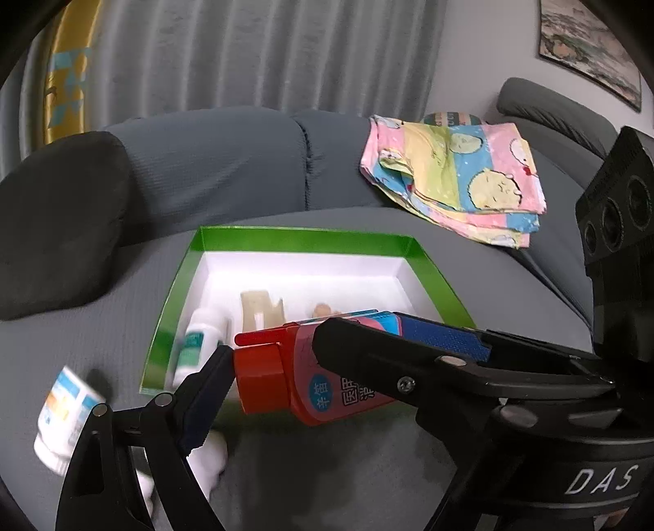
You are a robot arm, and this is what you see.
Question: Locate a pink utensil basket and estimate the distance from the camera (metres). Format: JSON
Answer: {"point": null, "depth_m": null}

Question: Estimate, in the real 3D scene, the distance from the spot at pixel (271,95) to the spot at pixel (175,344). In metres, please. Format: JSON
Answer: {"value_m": 0.926}

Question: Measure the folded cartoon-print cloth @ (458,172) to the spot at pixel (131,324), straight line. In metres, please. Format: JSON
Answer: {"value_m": 0.827}

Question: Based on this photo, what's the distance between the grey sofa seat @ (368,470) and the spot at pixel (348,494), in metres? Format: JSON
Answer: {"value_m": 0.027}

